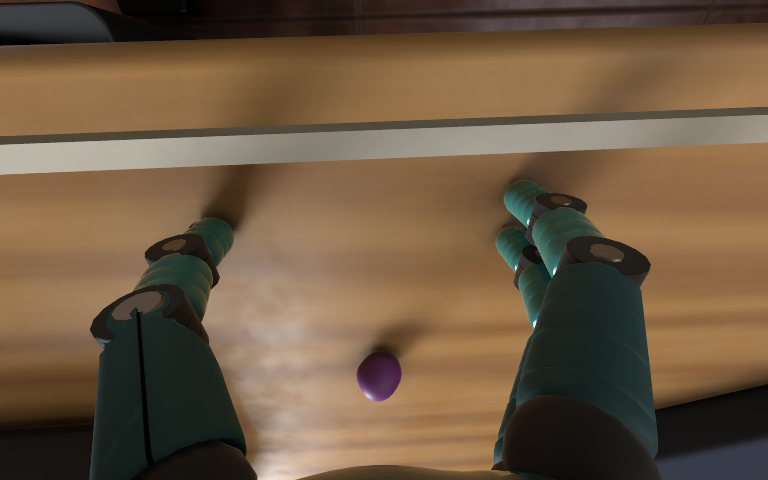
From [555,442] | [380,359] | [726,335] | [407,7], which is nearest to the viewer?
[555,442]

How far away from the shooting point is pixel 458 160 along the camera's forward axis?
0.119 metres

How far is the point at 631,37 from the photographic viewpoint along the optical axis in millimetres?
101

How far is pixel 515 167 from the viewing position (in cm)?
12.2

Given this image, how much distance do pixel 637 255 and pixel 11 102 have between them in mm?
206

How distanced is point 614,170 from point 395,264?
0.109 meters

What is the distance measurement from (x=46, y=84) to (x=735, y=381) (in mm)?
452

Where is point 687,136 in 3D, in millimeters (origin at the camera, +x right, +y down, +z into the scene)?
(69, -23, 63)

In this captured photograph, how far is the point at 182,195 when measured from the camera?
0.121 m

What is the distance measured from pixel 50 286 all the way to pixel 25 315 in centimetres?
3.2

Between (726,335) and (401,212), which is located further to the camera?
(726,335)

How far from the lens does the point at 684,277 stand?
161 millimetres

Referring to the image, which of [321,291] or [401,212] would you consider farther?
[321,291]

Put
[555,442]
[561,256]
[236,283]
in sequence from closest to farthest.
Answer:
[555,442] < [561,256] < [236,283]

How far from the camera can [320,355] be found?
182 mm

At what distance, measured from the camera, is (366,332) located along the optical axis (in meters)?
0.173

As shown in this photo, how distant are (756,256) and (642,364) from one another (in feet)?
0.652

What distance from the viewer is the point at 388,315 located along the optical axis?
16.6 centimetres

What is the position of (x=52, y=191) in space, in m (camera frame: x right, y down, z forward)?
(-0.140, -0.020, 0.118)

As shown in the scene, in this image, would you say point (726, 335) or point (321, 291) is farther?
point (726, 335)

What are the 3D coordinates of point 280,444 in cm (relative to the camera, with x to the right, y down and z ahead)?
(-9.0, 17.7, 24.1)

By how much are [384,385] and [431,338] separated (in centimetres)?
4.0

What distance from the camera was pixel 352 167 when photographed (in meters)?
0.119
